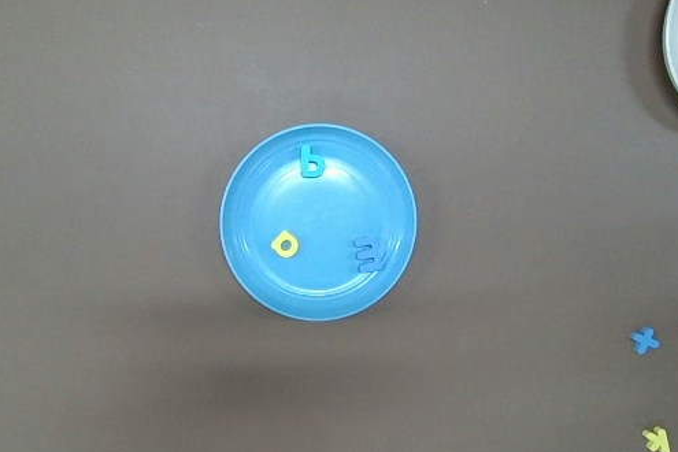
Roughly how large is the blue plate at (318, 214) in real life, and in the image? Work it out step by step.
Real span ≈ 19.5 cm
Edges: (317, 125), (317, 319)
Span in pixels = 319 - 125 = 194 px
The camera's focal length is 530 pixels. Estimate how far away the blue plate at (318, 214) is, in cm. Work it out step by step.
Depth = focal length · real span / span in pixels = 530 · 19.5 / 194 = 53.3 cm
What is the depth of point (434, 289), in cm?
56.7
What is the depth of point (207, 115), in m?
0.535
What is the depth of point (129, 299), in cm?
56.7
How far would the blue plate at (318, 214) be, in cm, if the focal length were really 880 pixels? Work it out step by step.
Depth = focal length · real span / span in pixels = 880 · 19.5 / 194 = 88.5 cm
